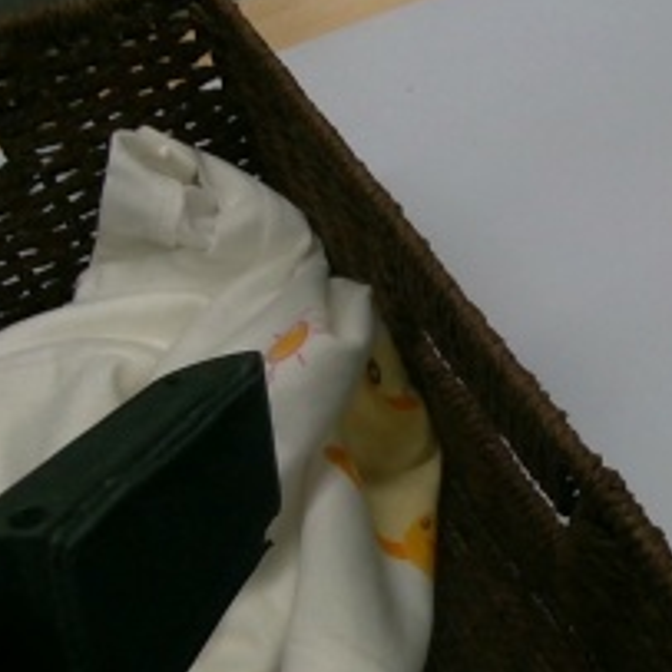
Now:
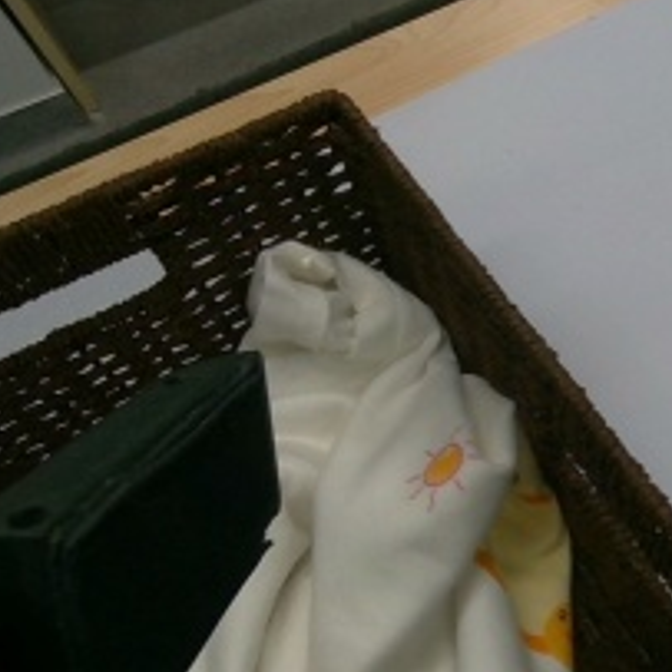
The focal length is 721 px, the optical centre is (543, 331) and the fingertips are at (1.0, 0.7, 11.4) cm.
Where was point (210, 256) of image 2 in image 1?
[58, 144]
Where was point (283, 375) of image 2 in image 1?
[137, 276]
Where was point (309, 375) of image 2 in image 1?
[167, 277]
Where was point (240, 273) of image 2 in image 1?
[95, 169]
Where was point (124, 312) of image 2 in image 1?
out of view
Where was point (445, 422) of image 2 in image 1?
[298, 307]
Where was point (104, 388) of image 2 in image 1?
out of view
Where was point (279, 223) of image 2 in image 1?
[139, 116]
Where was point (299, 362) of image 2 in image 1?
[157, 263]
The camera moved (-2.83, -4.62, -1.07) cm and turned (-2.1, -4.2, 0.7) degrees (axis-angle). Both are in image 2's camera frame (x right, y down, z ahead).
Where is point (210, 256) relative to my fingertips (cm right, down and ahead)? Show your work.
Match in image 1: (58, 144)
Lens distortion: small
With the camera's turn undone = (58, 144) rotated by (2.1, 4.2, -0.7) degrees = (125, 130)
Disparity in y = 130 - 256 = -126 px
Pixels from centre = 130 - 331 = -201 px
Depth = (focal length * move down - pixels from centre * move ahead) / disparity = (721 * (-4.62) - (-201) * (-1.07)) / (-126) = (-3331.02 - 215.07) / (-126) = -3546.09 / (-126) = 28.1 cm
Right of the camera = (x - centre x) * depth / focal length = (210 - 543) * 28.1 / 721 = -13.0 cm
Down from the camera = (y - centre y) * depth / focal length = (256 - 331) * 28.1 / 721 = -2.9 cm
From the fingertips = (right, down, depth) - fingertips = (-13.0, -2.9, 28.1) - (1.0, 0.7, 11.4) = (-14.0, -3.6, 16.7) cm
Between the fingers? no
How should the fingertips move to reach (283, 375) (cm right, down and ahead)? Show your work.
Match in image 1: (137, 276)
Lens distortion: small
With the camera's turn undone = (137, 276) rotated by (2.1, 4.2, -0.7) degrees = (202, 256)
Disparity in y = 256 - 375 = -119 px
Pixels from centre = 256 - 331 = -75 px
Depth = (focal length * move down - pixels from centre * move ahead) / disparity = (721 * (-4.62) - (-75) * (-1.07)) / (-119) = (-3331.02 - 80.25) / (-119) = -3411.27 / (-119) = 28.7 cm
Right of the camera = (x - centre x) * depth / focal length = (283 - 543) * 28.7 / 721 = -10.3 cm
Down from the camera = (y - centre y) * depth / focal length = (375 - 331) * 28.7 / 721 = 1.8 cm
From the fingertips = (right, down, depth) - fingertips = (-10.3, 1.8, 28.7) - (1.0, 0.7, 11.4) = (-11.3, 1.1, 17.3) cm
Between the fingers? no
